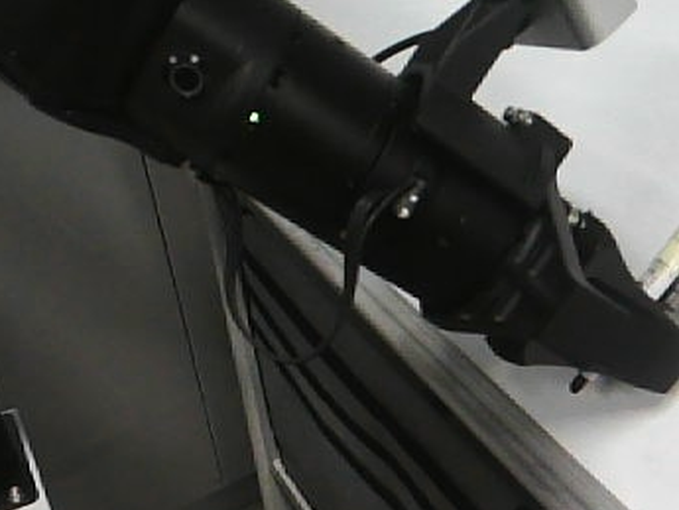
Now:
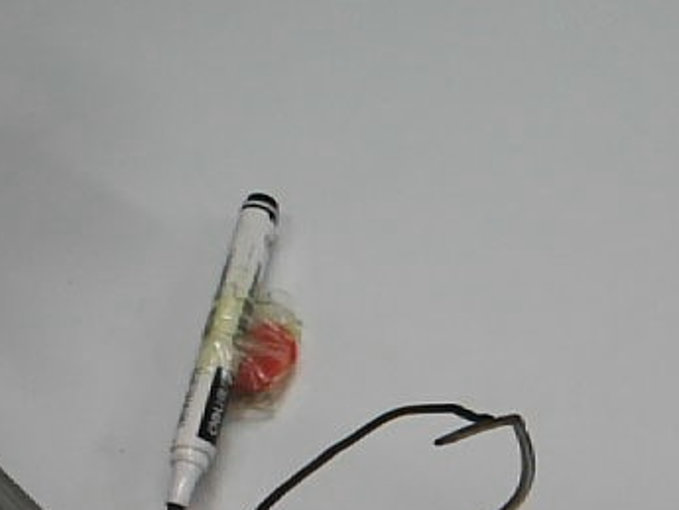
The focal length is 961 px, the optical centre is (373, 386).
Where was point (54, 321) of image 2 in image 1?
hidden
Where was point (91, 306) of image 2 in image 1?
hidden
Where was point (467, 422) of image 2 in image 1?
out of view
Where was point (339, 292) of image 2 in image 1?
out of view
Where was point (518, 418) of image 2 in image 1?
out of view
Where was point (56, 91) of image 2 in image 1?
out of view
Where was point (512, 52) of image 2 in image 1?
out of view
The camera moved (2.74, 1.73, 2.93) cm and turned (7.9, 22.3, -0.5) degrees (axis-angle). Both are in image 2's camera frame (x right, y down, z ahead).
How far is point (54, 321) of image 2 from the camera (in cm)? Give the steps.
Match in image 1: hidden, so can't triangulate
Estimated depth ≈ 40.2 cm
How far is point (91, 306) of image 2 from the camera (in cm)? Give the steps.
Match in image 1: hidden, so can't triangulate
Estimated depth ≈ 40.0 cm
